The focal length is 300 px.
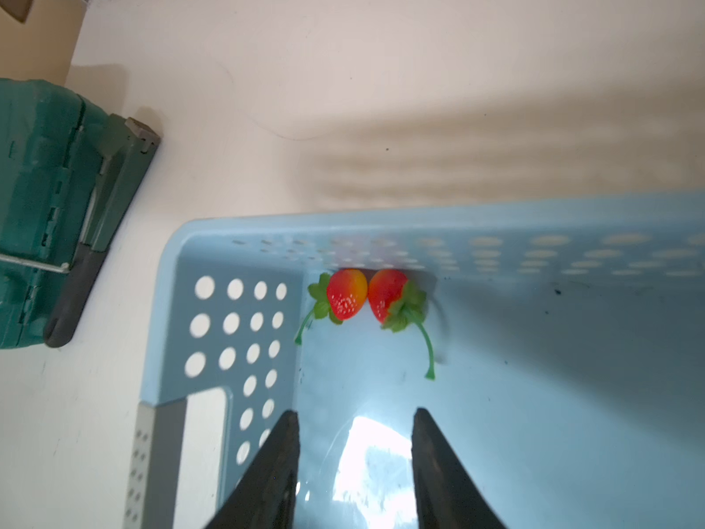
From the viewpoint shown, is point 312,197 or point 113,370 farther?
point 113,370

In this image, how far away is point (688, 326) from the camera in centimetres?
11.7

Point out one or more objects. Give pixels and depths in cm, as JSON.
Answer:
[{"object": "blue basket", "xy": [514, 215], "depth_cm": 7.3}]

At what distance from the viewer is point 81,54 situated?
1.152 ft

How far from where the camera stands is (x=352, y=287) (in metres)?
0.157

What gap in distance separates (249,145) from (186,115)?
0.087 metres

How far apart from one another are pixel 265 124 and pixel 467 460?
0.752 ft

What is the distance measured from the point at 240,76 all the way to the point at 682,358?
0.299 m

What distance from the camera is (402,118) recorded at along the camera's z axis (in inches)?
6.89

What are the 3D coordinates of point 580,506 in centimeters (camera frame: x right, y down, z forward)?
(9.2, 9.1, 12.3)

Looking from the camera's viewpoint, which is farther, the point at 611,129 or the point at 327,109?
the point at 327,109

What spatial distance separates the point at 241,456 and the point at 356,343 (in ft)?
0.255

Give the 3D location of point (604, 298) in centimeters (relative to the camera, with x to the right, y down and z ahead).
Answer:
(10.5, 1.3, 12.7)

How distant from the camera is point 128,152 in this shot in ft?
0.834

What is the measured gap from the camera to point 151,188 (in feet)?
0.870

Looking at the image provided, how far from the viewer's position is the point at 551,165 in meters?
0.143

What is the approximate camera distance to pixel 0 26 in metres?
0.358

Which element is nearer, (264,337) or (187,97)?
(264,337)
